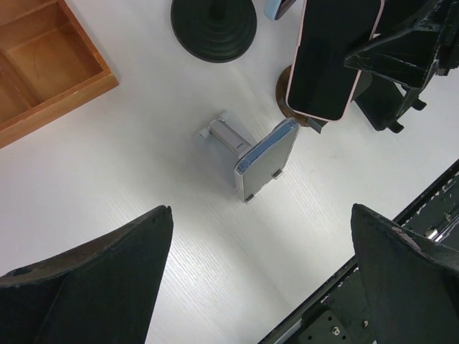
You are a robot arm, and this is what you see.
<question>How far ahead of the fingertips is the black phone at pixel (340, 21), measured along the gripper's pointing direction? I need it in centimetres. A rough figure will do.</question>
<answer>Roughly 22 centimetres.</answer>
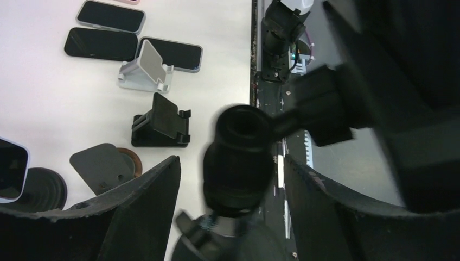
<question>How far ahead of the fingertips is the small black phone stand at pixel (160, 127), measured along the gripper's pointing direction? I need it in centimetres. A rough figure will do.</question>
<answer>Roughly 18 centimetres.</answer>
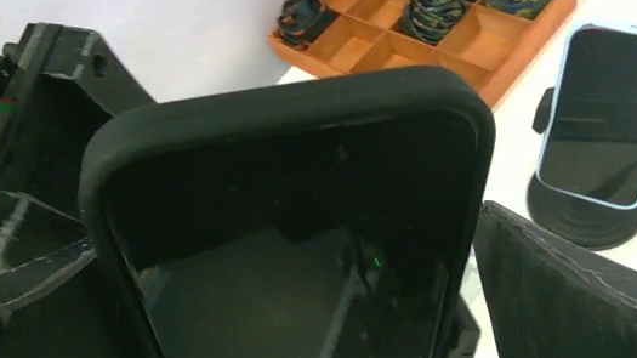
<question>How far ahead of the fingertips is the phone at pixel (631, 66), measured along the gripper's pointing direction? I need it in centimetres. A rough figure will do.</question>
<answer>Roughly 16 centimetres.</answer>
